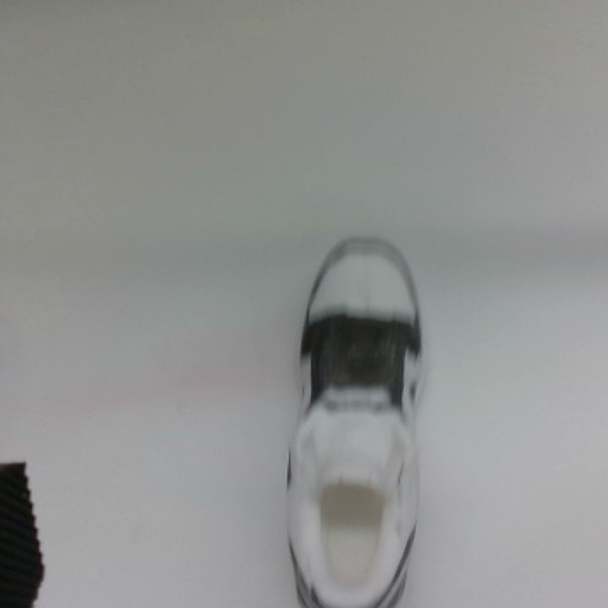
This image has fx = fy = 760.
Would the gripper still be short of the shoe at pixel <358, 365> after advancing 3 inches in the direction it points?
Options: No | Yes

Yes

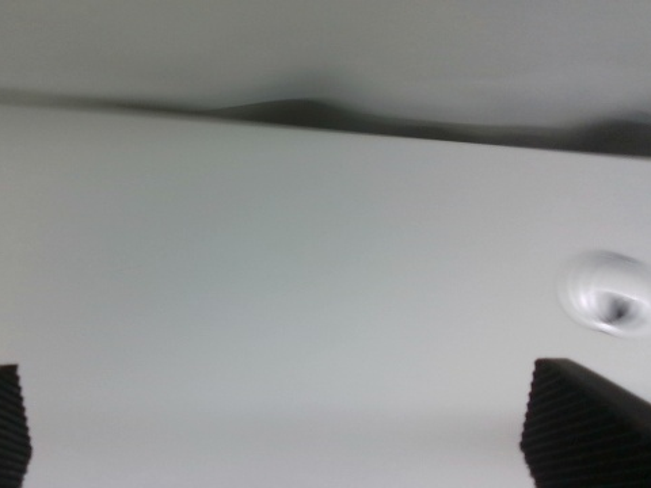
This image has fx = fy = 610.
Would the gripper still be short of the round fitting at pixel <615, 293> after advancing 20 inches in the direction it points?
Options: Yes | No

No

